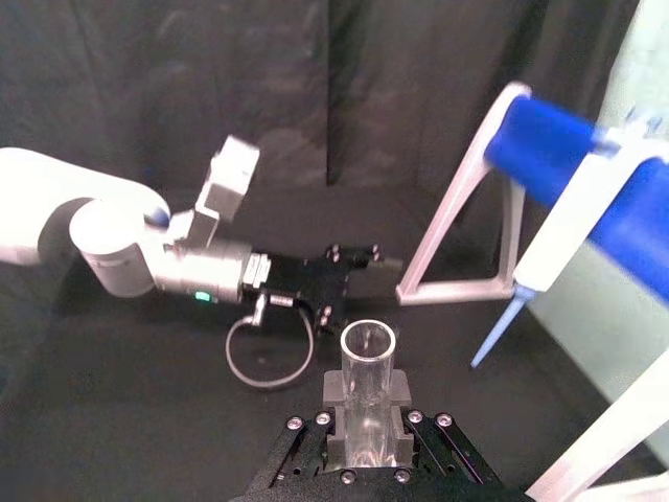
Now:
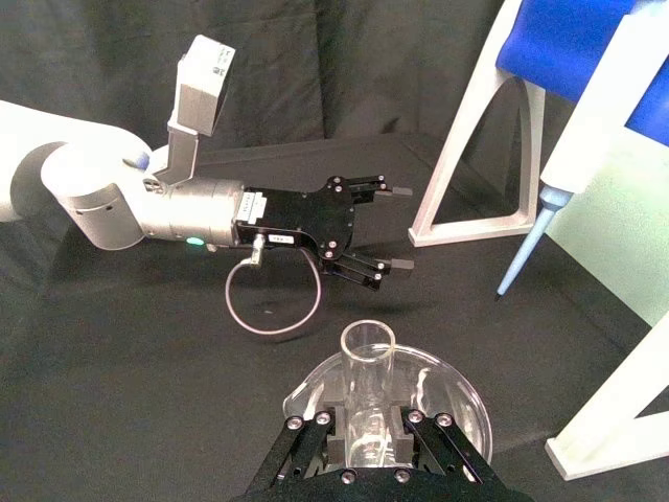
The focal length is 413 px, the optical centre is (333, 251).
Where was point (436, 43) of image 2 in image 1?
[434, 109]
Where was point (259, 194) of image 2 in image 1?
[264, 256]
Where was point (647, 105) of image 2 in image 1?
[606, 221]
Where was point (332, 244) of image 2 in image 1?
[328, 310]
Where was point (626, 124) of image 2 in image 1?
[589, 236]
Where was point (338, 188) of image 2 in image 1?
[335, 258]
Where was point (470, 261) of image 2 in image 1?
[452, 323]
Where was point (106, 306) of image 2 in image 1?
[109, 344]
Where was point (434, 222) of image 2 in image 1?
[420, 281]
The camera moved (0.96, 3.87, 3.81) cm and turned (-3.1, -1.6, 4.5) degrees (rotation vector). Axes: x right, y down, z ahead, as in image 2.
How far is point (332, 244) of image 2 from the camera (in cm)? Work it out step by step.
In image 1: (328, 310)
Lens distortion: small
Without the rotation = (328, 310) rotated by (3.1, 1.6, -4.5) degrees = (343, 287)
Shift in y = 287 - 244 = 43 px
Pixels from centre = 287 - 251 = 36 px
Depth = (focal length * move down - pixels from centre * move ahead) / shift = (413 * 3.87 - 36 * 3.81) / 43 = (1598.31 - 137.16) / 43 = 1461.15 / 43 = 34.0 cm
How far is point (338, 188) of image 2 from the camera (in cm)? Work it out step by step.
In image 1: (335, 258)
Lens distortion: small
Without the rotation = (335, 258) rotated by (3.1, 1.6, -4.5) degrees = (346, 235)
Shift in y = 235 - 188 = 47 px
Pixels from centre = 235 - 251 = -16 px
Depth = (focal length * move down - pixels from centre * move ahead) / shift = (413 * 3.87 - (-16) * 3.81) / 47 = (1598.31 - (-60.96)) / 47 = 1659.27 / 47 = 35.3 cm
